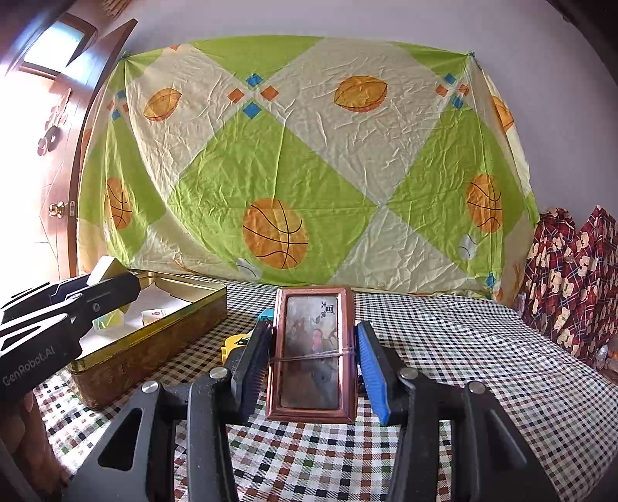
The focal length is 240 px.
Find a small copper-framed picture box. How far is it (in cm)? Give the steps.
Location: (311, 353)
Opposite edges: (274, 352), (355, 355)
Size in the image = √((355 − 274)² + (355 − 352)²) = 81 px
Actual size ≈ 3.9 cm
Depth = focal length × actual size / size in the image = 240 × 3.9 / 81 = 11.6 cm
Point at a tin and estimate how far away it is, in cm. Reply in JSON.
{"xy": [154, 348], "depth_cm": 19.8}
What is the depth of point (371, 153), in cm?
49.3
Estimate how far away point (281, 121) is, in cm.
48.5
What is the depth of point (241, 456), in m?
0.122
